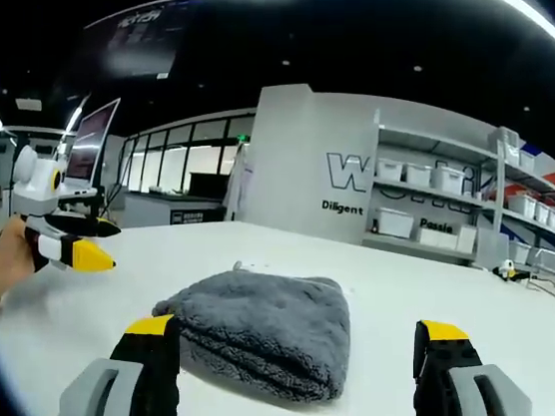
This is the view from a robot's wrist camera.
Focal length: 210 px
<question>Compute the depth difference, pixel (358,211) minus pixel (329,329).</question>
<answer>7.6 ft.</answer>
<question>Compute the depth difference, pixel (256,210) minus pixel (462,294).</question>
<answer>8.6 ft.</answer>
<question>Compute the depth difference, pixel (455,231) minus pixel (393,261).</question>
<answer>4.2 ft.</answer>
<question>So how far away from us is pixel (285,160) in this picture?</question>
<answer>9.3 ft.</answer>
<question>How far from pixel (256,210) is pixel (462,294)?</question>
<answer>9.0 ft.</answer>
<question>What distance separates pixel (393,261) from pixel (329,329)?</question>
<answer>2.1 ft.</answer>
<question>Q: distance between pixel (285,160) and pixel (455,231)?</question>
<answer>8.1 ft.</answer>
